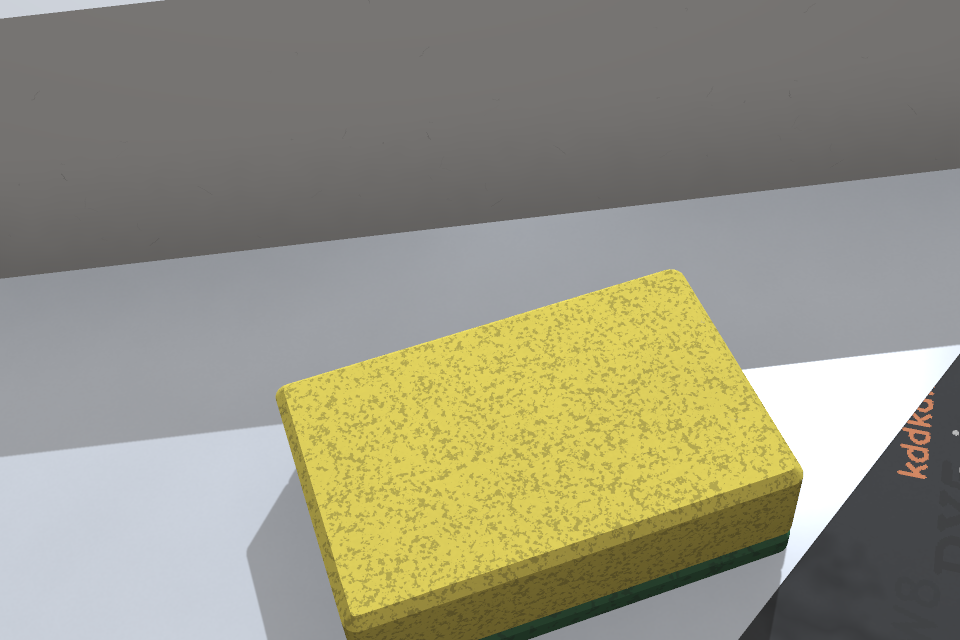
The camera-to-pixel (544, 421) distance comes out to 24.3 centimetres.
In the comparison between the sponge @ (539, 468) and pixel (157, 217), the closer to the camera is the sponge @ (539, 468).
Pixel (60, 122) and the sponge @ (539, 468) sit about 13.4 centimetres from each other.
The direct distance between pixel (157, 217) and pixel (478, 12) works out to 9.5 centimetres.
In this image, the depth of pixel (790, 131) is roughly 30.4 centimetres.
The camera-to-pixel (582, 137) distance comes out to 29.9 centimetres.
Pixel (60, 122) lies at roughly 28.1 centimetres from the camera.
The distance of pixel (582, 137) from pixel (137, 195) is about 10.6 centimetres.
